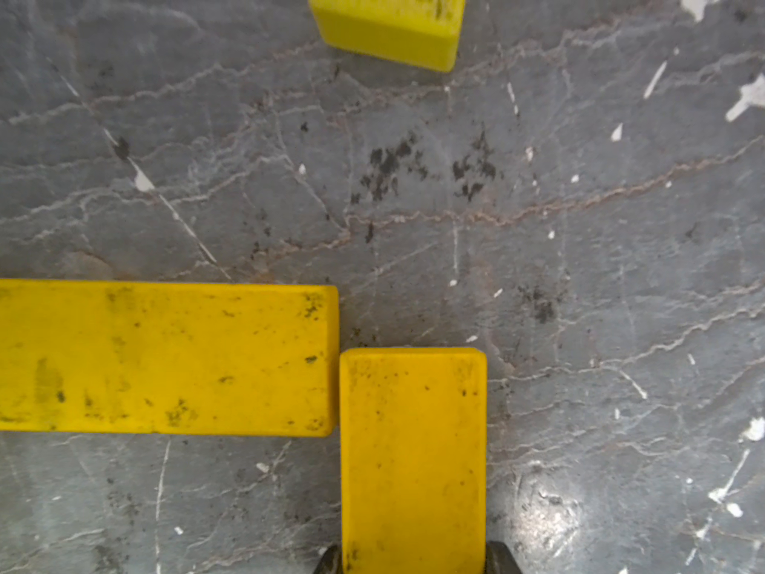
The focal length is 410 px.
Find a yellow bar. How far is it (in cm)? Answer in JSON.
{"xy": [413, 453], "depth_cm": 8.0}
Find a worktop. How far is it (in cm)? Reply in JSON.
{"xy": [717, 313], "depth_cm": 9.6}
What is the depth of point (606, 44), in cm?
8.8
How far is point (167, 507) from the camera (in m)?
0.102
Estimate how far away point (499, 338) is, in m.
0.096
